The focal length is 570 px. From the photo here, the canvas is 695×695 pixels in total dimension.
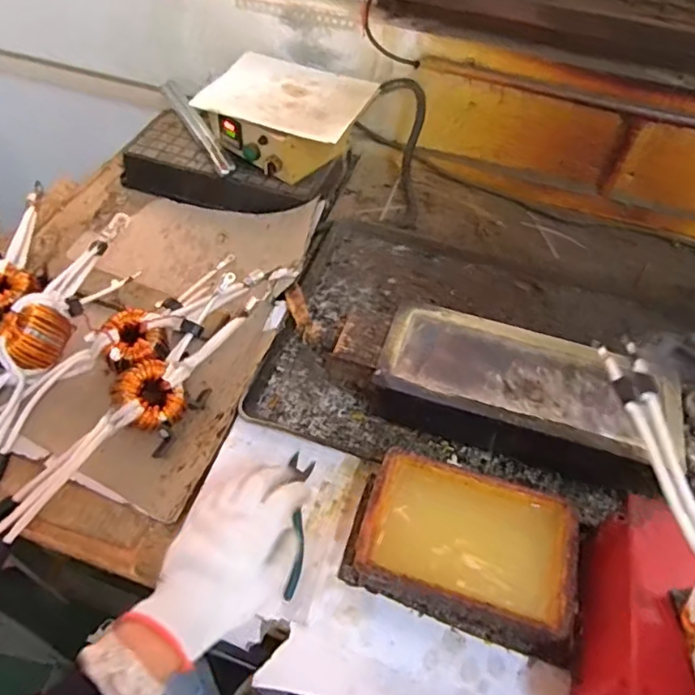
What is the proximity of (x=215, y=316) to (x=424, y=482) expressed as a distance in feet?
1.260

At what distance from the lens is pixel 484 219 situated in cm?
100.1

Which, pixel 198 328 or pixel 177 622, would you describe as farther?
pixel 198 328

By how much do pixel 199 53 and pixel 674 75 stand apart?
83.3 centimetres

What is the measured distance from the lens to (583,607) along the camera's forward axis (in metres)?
0.562

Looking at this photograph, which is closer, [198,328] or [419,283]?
[198,328]

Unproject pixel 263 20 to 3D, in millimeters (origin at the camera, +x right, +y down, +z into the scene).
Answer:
(-148, -576, 983)

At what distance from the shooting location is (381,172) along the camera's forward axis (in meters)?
1.049

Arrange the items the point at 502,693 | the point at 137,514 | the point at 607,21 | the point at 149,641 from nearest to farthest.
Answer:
the point at 149,641 → the point at 502,693 → the point at 137,514 → the point at 607,21

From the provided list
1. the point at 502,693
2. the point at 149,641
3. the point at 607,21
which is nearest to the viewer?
the point at 149,641

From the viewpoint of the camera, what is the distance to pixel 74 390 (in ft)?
2.514

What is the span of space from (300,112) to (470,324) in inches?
18.15

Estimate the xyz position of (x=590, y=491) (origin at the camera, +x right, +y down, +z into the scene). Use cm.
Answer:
(28.0, 16.5, 66.5)

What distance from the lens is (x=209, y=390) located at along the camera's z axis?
2.431 feet

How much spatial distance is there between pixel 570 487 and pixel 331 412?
29.4 cm

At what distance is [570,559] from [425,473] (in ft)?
0.516

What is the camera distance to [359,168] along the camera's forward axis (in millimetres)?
1052

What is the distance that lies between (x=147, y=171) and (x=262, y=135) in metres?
0.233

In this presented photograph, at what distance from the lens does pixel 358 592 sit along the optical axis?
58.9 cm

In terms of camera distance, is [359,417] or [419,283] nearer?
[359,417]

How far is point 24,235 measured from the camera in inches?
34.22

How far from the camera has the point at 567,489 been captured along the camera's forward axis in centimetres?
66.8

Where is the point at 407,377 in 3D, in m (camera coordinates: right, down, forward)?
(0.069, 0.034, 0.655)
